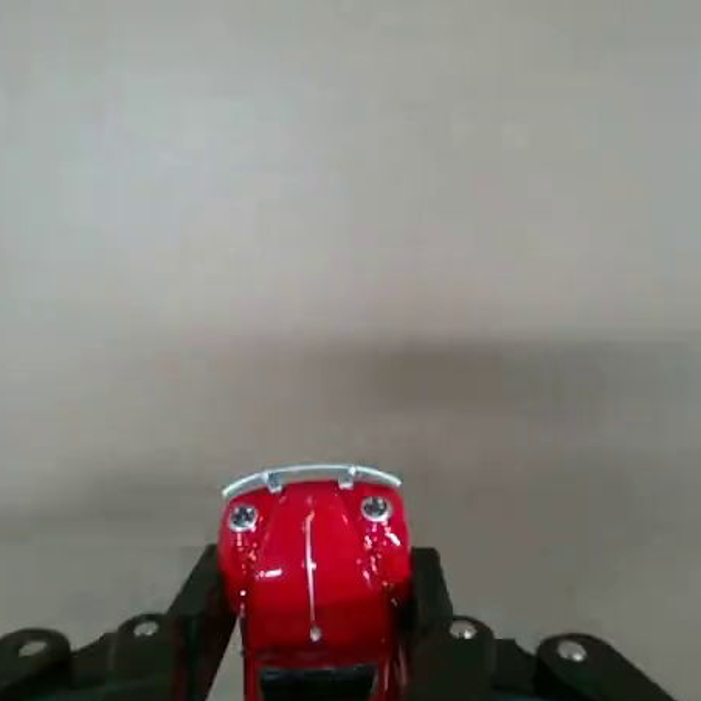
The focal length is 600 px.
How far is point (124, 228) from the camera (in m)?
0.229
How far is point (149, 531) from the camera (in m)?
0.252
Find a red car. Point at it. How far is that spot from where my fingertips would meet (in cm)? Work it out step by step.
Where the fingertips would meet: at (324, 576), depth: about 15.6 cm
Red car: at (314, 535), depth: about 13.6 cm
Ahead = object depth - fingertip depth = 13.6 - 15.6 = -2.0 cm
Right of the fingertips: about -0.1 cm
Down from the fingertips: about -1.6 cm
Distance = sqrt(ahead^2 + right^2 + down^2) = sqrt((-2.0)^2 + (-0.1)^2 + (-1.6)^2) = 2.6 cm
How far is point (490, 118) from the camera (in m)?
0.223
